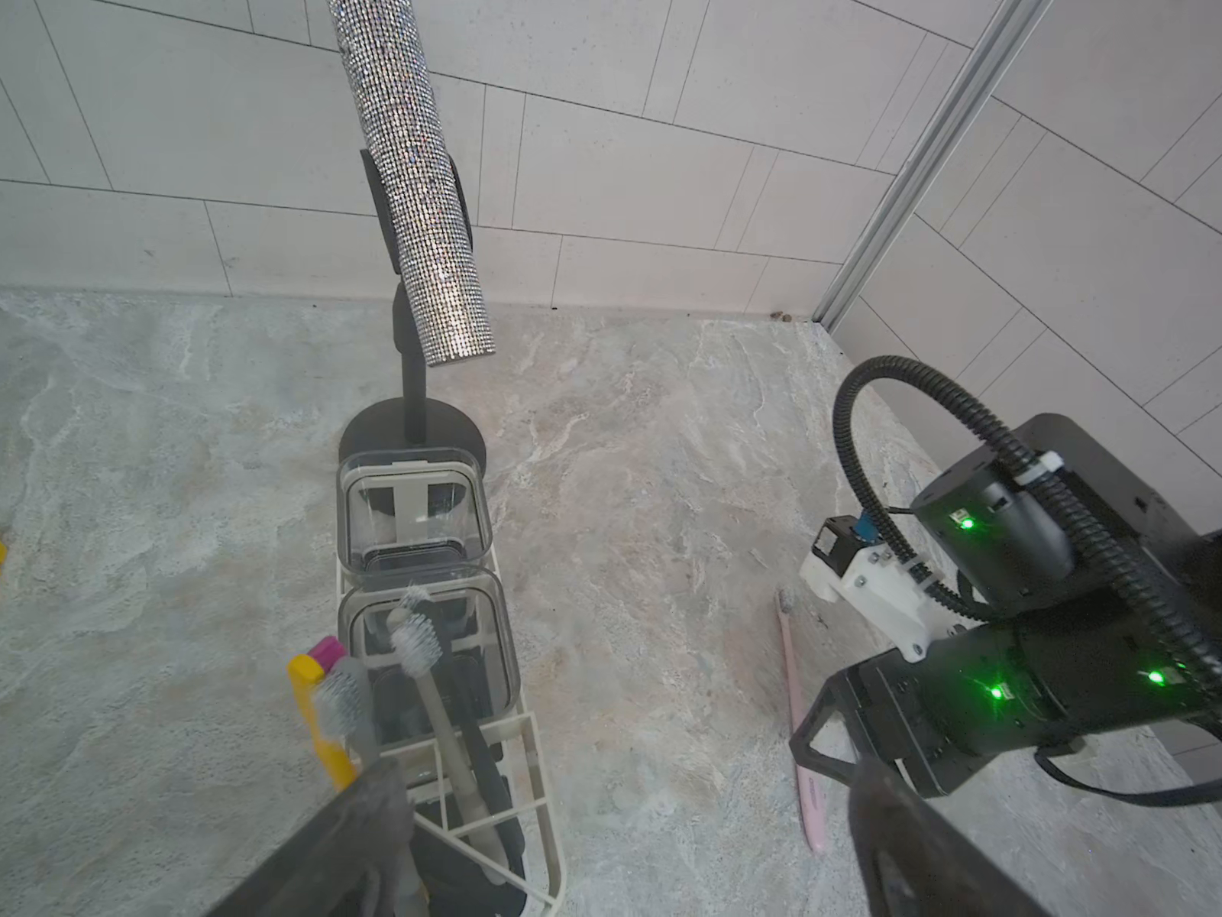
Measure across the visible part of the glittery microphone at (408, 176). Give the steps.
Physical size ≈ 3.4 cm
Opposite edges: (382, 183), (451, 166)
Size in pixels = sqrt((451 - 382)^2 + (183 - 166)^2) = 71 px
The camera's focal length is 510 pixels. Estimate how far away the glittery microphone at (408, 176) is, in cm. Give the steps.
Distance from the camera = focal length * physical size / size in pixels = 510 * 3.4 / 71 = 24.4 cm
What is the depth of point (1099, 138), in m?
0.515
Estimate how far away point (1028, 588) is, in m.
0.197
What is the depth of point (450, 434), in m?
0.430
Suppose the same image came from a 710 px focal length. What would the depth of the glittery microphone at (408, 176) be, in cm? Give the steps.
Distance from the camera = focal length * physical size / size in pixels = 710 * 3.4 / 71 = 34.0 cm
